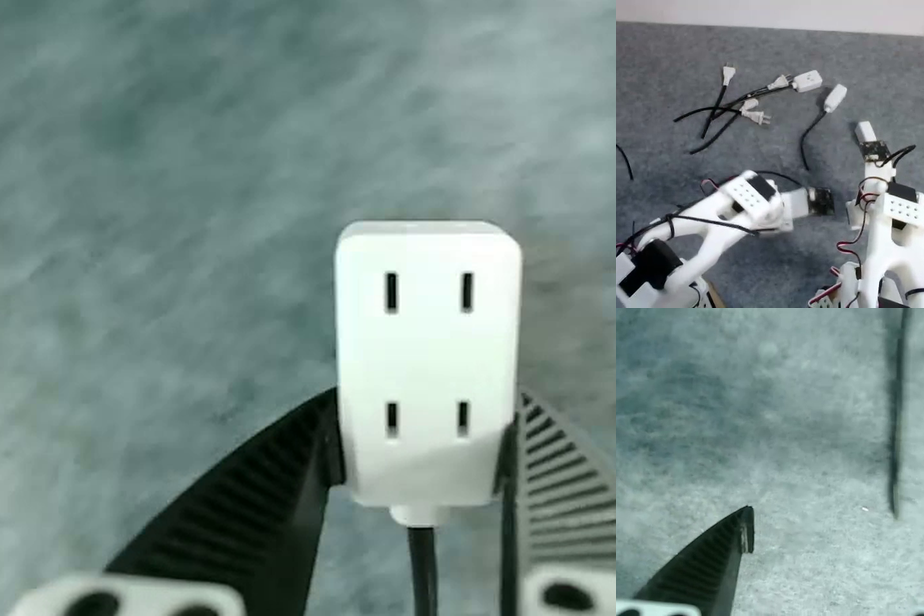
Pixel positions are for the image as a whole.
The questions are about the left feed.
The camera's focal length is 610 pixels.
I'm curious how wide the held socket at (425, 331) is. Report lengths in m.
about 0.031 metres

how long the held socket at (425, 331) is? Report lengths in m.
about 0.058 metres

